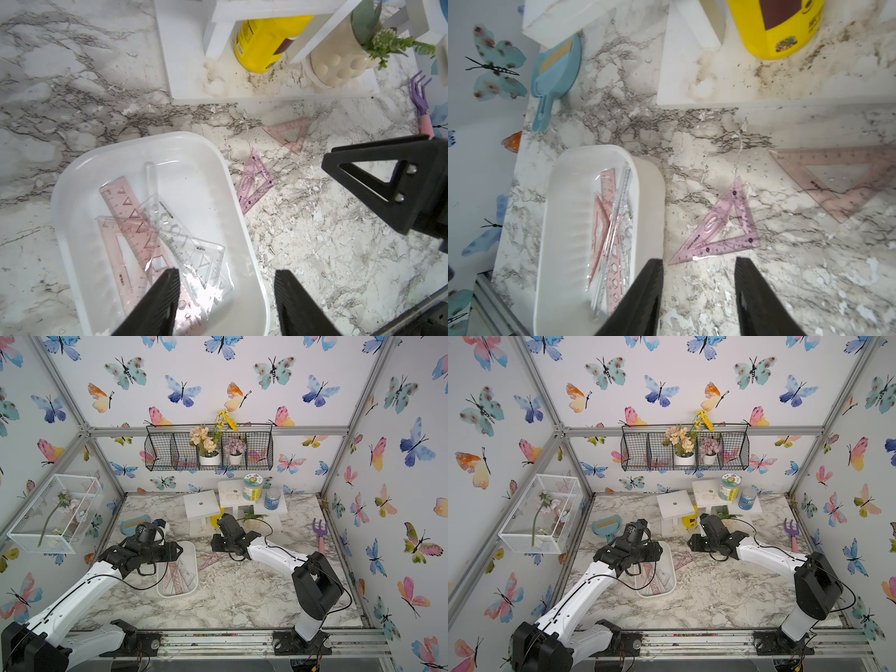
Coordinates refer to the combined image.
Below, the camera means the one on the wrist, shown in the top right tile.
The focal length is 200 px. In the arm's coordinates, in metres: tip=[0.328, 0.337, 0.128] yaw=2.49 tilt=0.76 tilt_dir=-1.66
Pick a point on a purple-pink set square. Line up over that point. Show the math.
Purple-pink set square: at (717, 229)
Spot straight below the gripper: (747, 231)
Offset right in the picture ≈ -0.031 m
Offset up in the picture ≈ 0.000 m
Picture right, in the arm's axes = (cos(yaw), sin(yaw)) = (cos(2.49), sin(2.49)) = (-0.795, 0.606)
Picture up, in the arm's axes = (-sin(yaw), cos(yaw)) = (-0.606, -0.795)
Move = offset right · picture right + offset up · picture up = -0.031 · (-0.795, 0.606) + 0.000 · (-0.606, -0.795) = (0.025, -0.019) m
Target = tip + move = (0.328, 0.337) + (0.025, -0.019) = (0.353, 0.318) m
Length of the move = √(0.025² + (-0.019)²) = 0.031 m
Already lined up (within 0.02 m)? 0.031 ≥ 0.02, so no
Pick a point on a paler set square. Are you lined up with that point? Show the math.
Paler set square: at (836, 181)
Spot straight below the gripper: (747, 231)
Offset right in the picture ≈ 0.080 m
Offset up in the picture ≈ 0.047 m
Picture right, in the arm's axes = (cos(yaw), sin(yaw)) = (cos(2.49), sin(2.49)) = (-0.795, 0.606)
Picture up, in the arm's axes = (-sin(yaw), cos(yaw)) = (-0.606, -0.795)
Move = offset right · picture right + offset up · picture up = 0.080 · (-0.795, 0.606) + 0.047 · (-0.606, -0.795) = (-0.092, 0.011) m
Target = tip + move = (0.328, 0.337) + (-0.092, 0.011) = (0.236, 0.348) m
Length of the move = √((-0.092)² + 0.011²) = 0.093 m
Lined up (within 0.02 m)? 0.093 ≥ 0.02, so no
